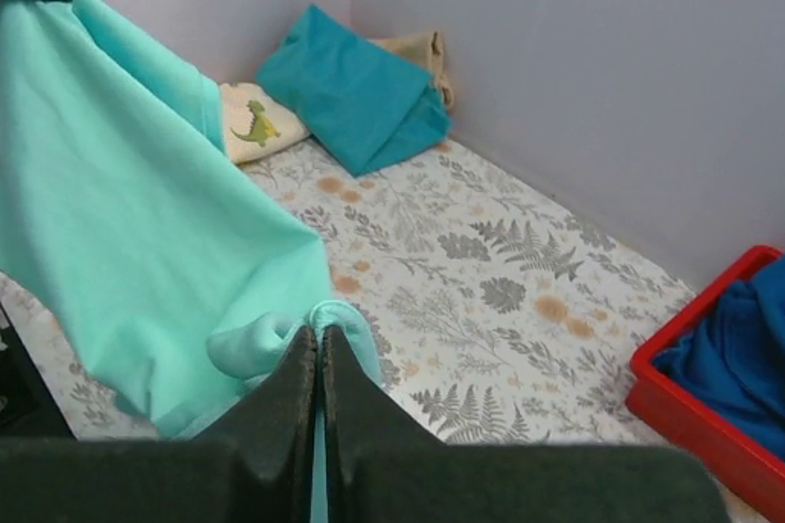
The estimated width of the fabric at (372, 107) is 18.2 cm.
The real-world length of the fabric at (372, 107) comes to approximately 30.0 cm.
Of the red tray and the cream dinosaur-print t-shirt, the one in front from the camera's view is the red tray.
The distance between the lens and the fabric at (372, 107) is 91.9 cm.
